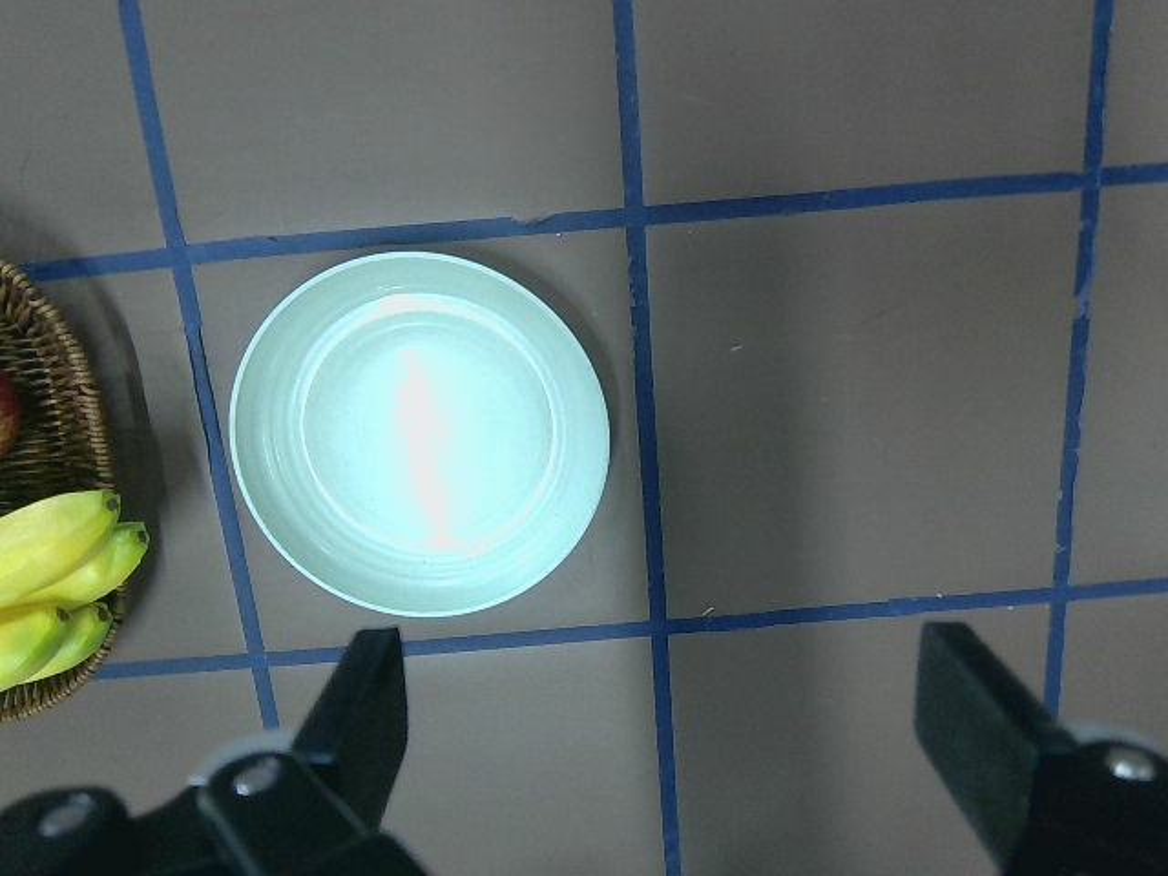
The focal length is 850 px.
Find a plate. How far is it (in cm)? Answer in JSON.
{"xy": [420, 418], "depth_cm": 46.2}
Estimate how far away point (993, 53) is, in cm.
42.7
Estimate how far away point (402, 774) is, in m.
0.530
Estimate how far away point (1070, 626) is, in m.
0.513
